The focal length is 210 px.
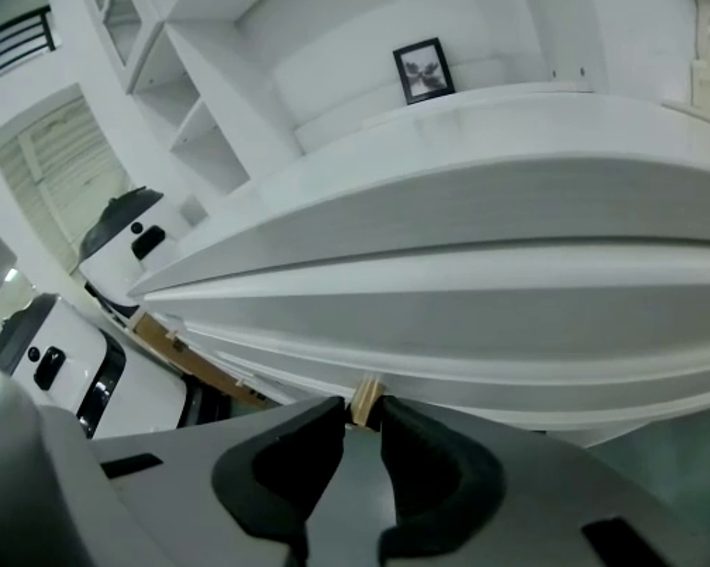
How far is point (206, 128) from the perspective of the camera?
1.820ft

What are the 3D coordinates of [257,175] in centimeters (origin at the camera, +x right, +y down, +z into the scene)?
(-25.6, -28.4, 49.9)

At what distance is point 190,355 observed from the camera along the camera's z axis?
663mm

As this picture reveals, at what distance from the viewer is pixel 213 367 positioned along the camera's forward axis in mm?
734

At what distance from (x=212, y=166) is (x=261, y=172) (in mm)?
317

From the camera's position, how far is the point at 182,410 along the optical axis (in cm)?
79.5

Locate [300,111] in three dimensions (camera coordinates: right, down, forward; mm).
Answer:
(-170, -531, 551)

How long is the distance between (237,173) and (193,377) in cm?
106.4

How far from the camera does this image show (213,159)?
25.00 inches

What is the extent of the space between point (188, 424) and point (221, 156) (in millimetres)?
1217

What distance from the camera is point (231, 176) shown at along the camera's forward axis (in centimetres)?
70.3

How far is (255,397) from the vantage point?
2.910ft

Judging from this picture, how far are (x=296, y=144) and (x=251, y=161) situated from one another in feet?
0.655

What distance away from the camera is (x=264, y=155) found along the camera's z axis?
511 millimetres

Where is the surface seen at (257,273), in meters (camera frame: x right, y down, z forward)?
(-0.055, -0.006, 0.114)

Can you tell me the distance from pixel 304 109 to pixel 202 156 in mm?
394

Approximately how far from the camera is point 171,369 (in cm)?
90.5

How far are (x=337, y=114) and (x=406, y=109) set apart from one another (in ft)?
0.674
